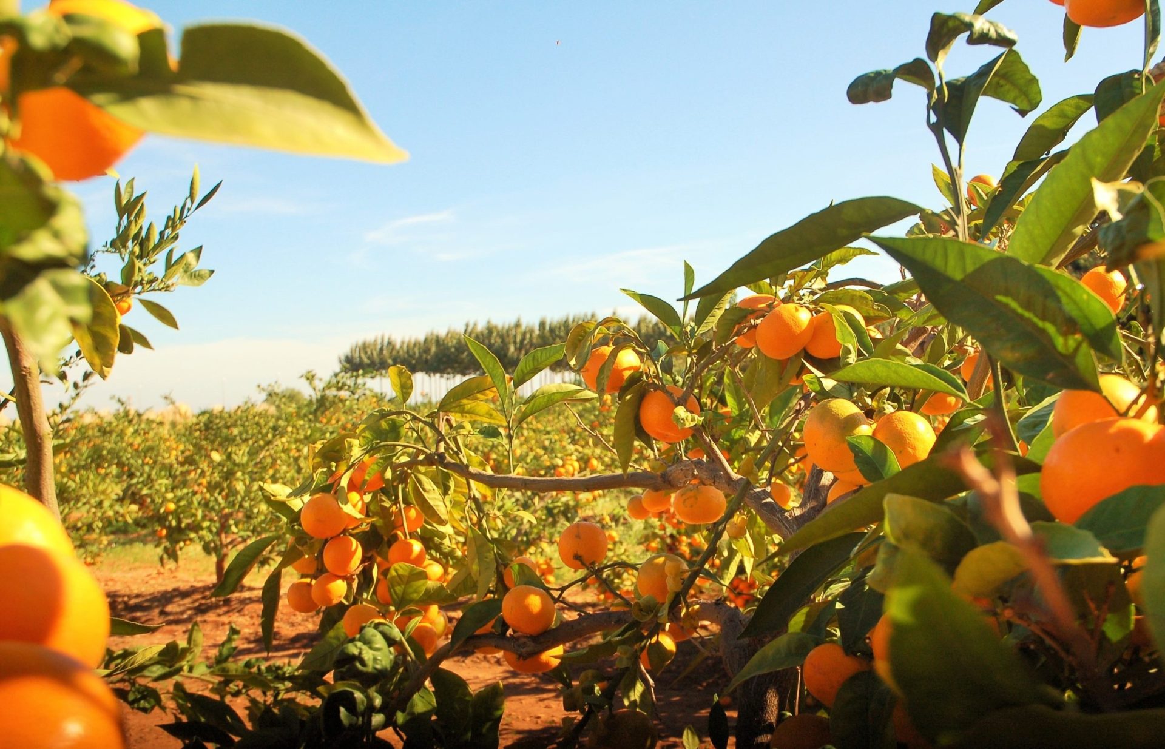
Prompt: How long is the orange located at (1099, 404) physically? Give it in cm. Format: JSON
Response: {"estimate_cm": 6.0}

